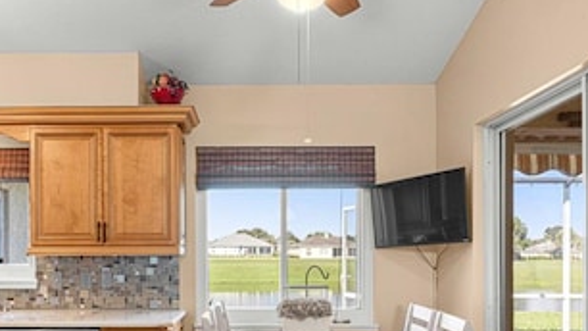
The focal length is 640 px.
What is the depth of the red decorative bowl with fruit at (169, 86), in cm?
407.0
